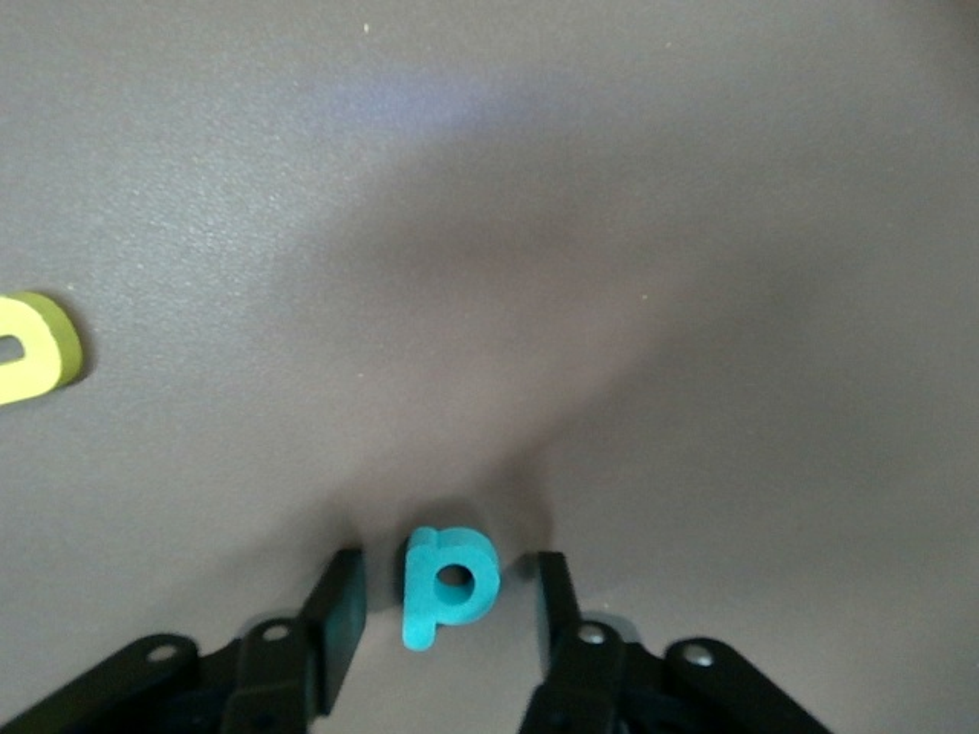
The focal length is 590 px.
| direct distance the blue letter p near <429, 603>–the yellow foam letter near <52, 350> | 10.5 cm. |
